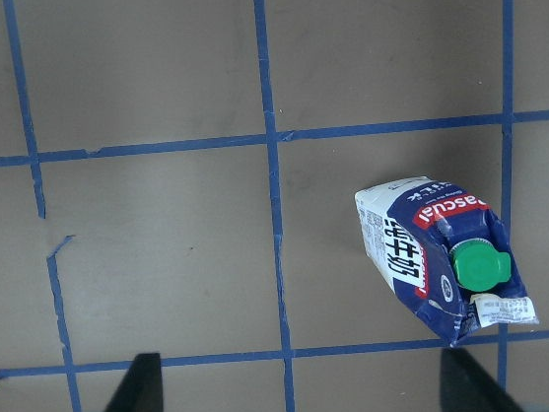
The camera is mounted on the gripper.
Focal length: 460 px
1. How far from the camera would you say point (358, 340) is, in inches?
20.2 inches
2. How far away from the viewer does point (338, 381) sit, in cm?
52.3 centimeters
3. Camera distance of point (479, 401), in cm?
12.1 centimeters
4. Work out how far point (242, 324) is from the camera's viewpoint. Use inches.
19.9 inches
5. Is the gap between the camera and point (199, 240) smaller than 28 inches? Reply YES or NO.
YES
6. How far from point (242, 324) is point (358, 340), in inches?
5.1 inches
